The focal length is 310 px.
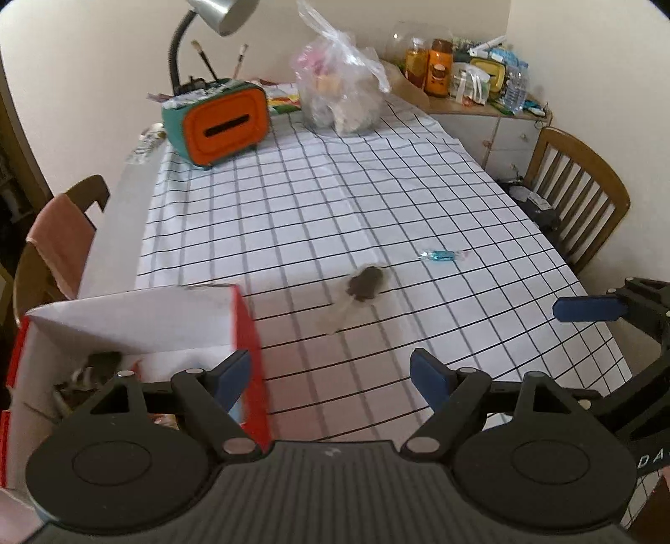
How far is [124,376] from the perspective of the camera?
85 mm

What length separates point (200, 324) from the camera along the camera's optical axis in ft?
0.955

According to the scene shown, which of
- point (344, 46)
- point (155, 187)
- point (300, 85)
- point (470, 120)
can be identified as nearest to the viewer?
point (344, 46)

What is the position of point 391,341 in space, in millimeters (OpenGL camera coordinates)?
(67, -70, -344)

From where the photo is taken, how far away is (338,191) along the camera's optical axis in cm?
51.1

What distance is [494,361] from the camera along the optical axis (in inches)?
12.75

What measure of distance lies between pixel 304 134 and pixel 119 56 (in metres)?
0.649

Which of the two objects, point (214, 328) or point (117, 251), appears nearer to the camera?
point (214, 328)

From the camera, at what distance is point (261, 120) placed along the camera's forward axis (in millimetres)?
560

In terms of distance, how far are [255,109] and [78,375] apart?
54.4 cm

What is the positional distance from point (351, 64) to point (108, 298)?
0.531 m

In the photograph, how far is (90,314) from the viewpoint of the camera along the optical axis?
253 mm

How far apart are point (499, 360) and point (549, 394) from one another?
0.293 meters

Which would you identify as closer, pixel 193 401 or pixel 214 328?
pixel 193 401

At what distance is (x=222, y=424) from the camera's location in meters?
0.066

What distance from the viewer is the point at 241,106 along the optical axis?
0.510 metres

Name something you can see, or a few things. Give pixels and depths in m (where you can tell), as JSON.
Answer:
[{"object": "clear plastic bag", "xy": [339, 92]}, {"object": "desk lamp", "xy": [218, 16]}, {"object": "blue wrapped candy", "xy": [441, 254], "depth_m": 0.413}, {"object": "dark wrapped snack", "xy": [362, 285], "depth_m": 0.384}, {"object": "side cabinet", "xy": [490, 129], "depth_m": 0.818}]

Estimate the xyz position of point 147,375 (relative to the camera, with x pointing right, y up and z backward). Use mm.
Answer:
(-210, -110, -302)
